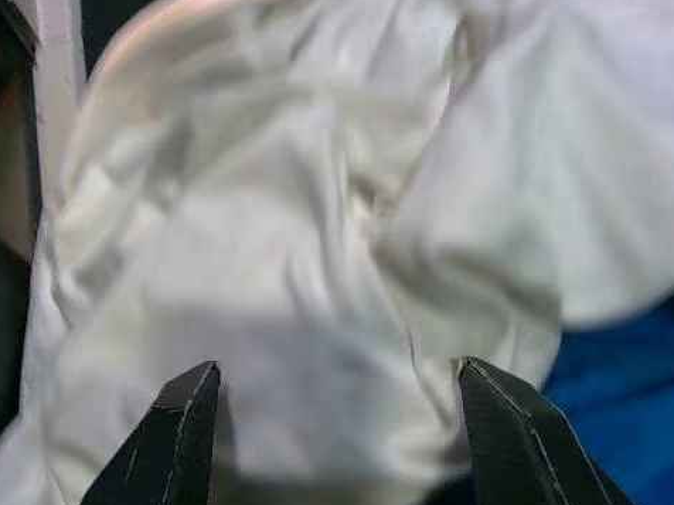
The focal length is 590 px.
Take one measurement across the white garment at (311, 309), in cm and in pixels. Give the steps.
Actual size ≈ 16.8 cm
Edge pixels: (31, 309), (639, 309)
Apparent size = 639 − 31 = 608 px
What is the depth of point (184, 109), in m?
0.179
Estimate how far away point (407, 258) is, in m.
0.118
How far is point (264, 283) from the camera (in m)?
0.129
